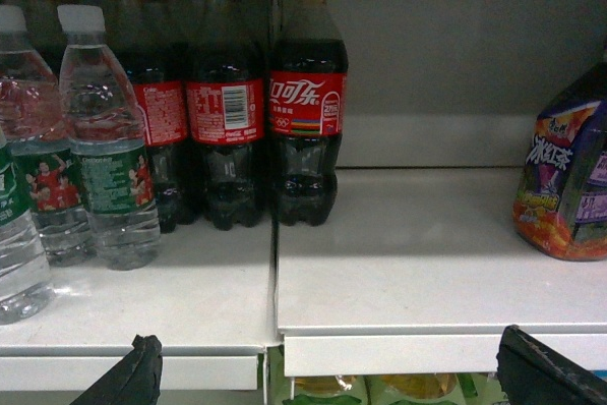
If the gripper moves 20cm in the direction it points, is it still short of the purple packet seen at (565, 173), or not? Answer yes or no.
Yes.
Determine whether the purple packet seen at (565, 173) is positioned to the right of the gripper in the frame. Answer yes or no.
Yes.
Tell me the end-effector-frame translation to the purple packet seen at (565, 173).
23.4cm to the right; 5.0cm down; 27.8cm forward.
